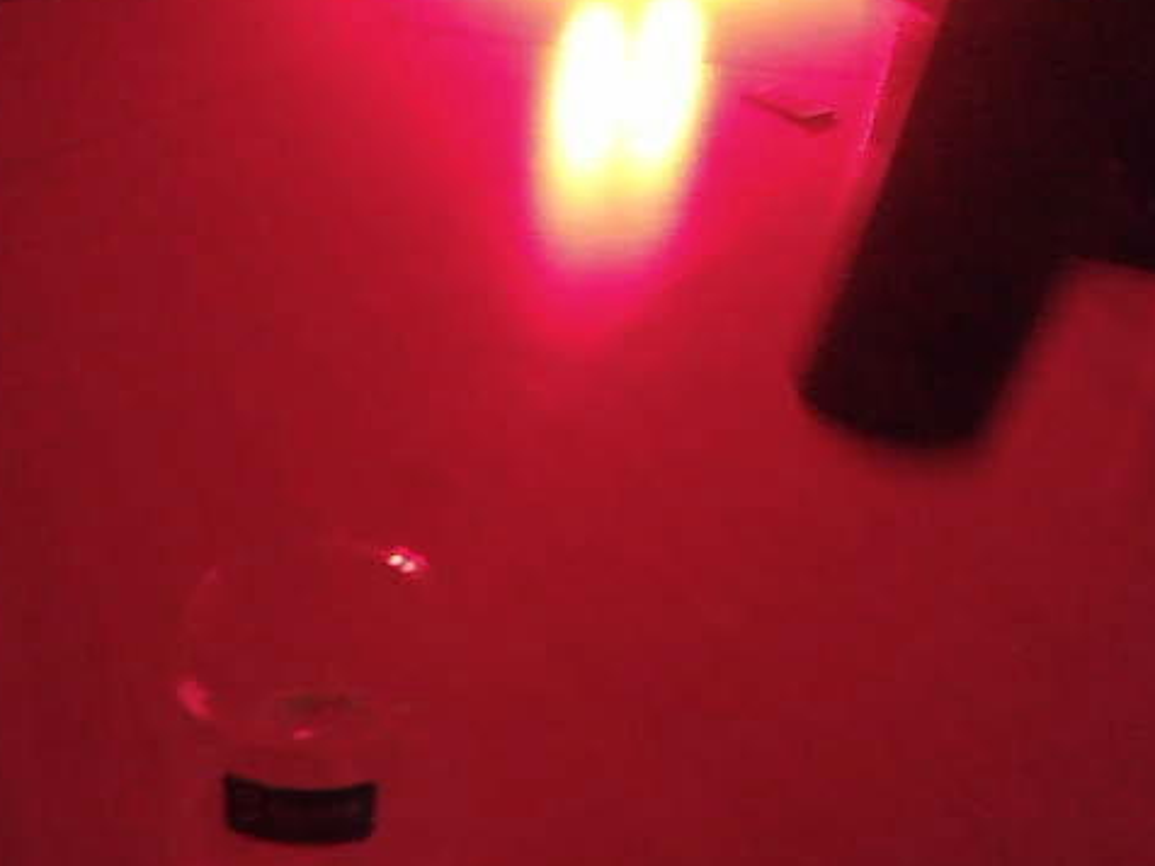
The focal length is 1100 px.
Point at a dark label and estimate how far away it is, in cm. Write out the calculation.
Location: (268, 813)
Edges: (227, 806), (374, 817)
Size in pixels = √((374 - 227)² + (817 - 806)²) = 147 px
Real size ≈ 2.9 cm
Distance = focal length × real size / size in pixels = 1100 × 2.9 / 147 = 21.7 cm
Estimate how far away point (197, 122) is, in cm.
93.4
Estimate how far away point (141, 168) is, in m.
0.862
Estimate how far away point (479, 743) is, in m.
0.481
